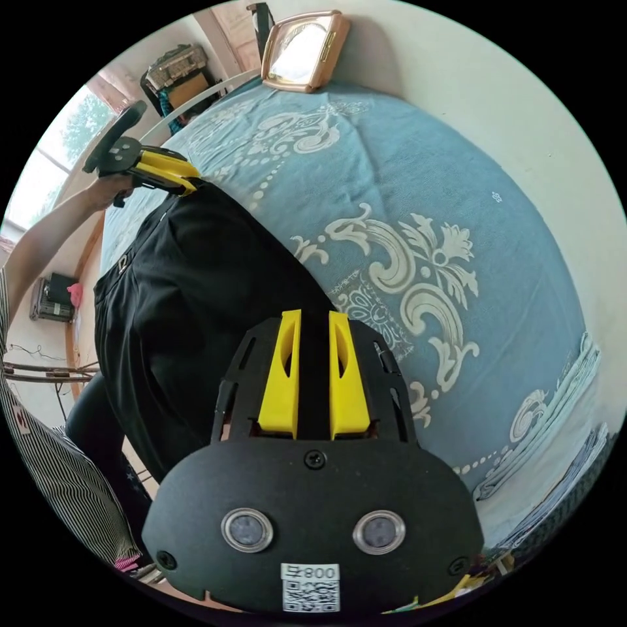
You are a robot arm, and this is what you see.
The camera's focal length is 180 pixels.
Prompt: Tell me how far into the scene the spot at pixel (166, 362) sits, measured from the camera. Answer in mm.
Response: About 202 mm from the camera.

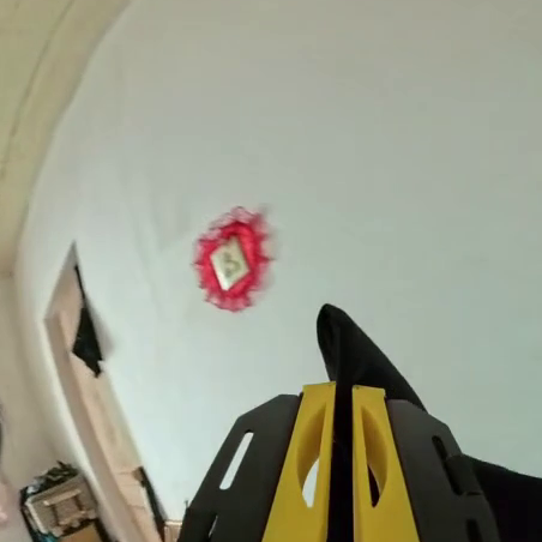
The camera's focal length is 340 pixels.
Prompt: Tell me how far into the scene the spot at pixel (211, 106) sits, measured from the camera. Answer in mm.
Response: About 908 mm from the camera.

